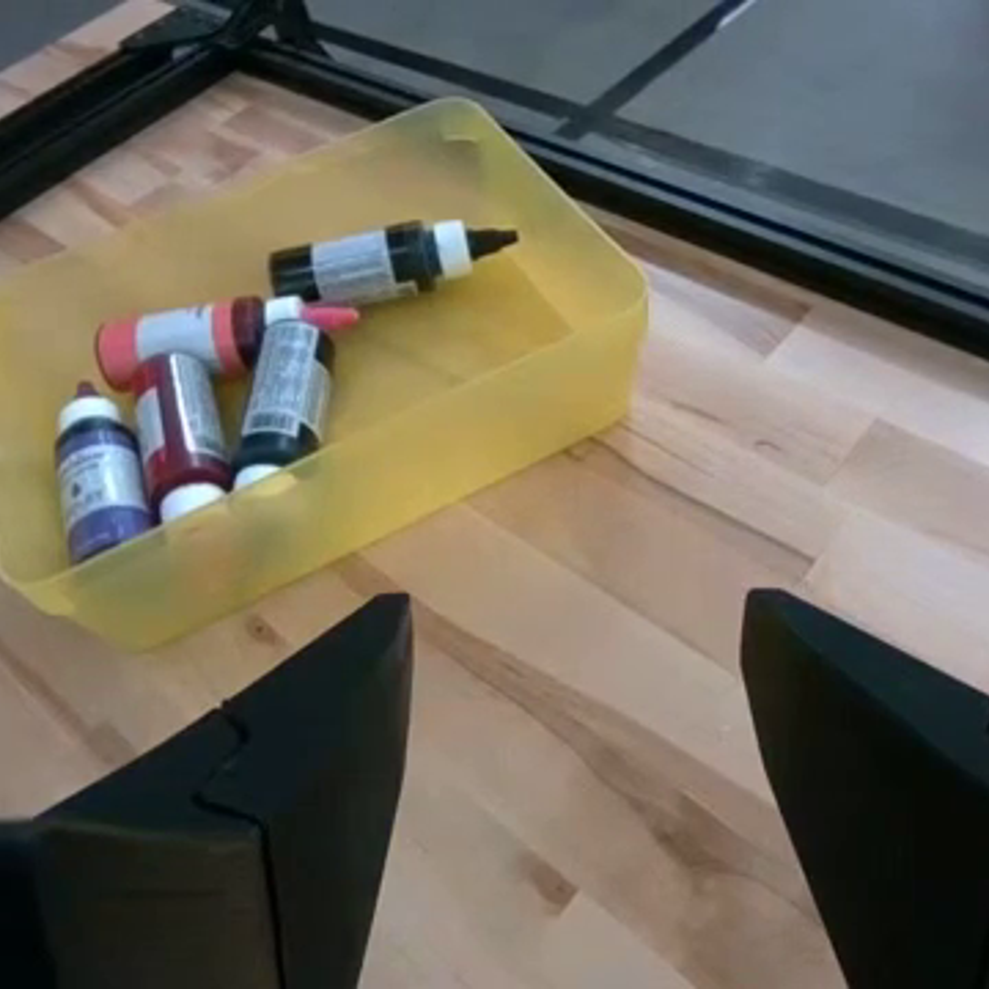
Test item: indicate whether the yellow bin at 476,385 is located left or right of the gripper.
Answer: Left.
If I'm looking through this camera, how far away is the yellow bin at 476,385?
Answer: 321mm.
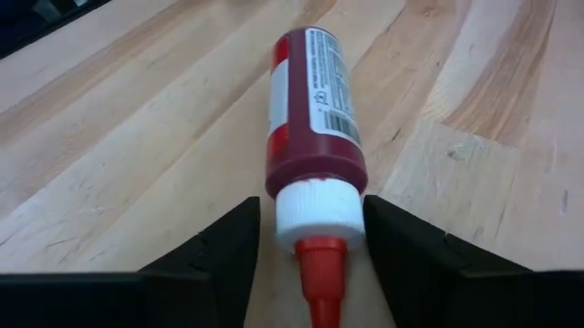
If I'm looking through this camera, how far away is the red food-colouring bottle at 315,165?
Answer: 86mm.
